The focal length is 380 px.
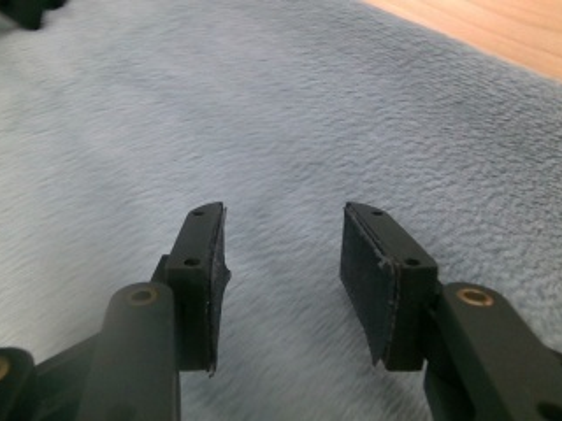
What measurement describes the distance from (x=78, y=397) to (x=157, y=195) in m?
0.112

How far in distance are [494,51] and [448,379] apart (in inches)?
6.49

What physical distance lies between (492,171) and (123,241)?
0.147 m

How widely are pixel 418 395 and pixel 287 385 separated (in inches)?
1.65

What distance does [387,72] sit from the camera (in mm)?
185

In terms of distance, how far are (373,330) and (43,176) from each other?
6.54 inches

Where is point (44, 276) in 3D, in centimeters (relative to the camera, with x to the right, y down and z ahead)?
(-9.5, 2.7, 14.6)

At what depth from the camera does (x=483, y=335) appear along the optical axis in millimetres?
63

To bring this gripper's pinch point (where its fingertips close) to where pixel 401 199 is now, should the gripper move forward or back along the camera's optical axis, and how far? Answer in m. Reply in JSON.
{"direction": "forward", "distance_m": 0.033}

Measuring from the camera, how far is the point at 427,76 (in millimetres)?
180

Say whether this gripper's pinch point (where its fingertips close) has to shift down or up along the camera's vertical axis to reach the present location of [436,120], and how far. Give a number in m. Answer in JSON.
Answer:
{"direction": "up", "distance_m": 0.045}

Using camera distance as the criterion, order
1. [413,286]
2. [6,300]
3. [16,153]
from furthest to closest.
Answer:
1. [16,153]
2. [6,300]
3. [413,286]

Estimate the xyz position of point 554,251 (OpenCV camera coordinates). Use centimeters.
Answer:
(9.0, 1.4, 13.3)

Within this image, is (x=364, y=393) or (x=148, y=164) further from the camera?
(x=148, y=164)

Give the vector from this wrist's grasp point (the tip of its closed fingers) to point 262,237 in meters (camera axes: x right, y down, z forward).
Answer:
(-0.007, 0.004, 0.028)

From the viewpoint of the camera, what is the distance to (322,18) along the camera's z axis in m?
0.211

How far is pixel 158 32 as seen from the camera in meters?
0.224

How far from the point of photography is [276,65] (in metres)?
0.197

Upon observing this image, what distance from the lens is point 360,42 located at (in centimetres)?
19.7

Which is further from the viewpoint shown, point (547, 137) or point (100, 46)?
point (100, 46)

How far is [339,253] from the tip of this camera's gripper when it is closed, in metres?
0.025

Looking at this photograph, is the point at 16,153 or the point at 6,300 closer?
the point at 6,300

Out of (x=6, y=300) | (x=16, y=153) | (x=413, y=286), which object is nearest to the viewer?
(x=413, y=286)

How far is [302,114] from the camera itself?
0.582ft

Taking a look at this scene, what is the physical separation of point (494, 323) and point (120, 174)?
6.08 inches

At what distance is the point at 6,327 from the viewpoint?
0.426ft

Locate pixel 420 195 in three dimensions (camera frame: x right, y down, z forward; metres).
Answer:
(0.052, -0.006, 0.147)
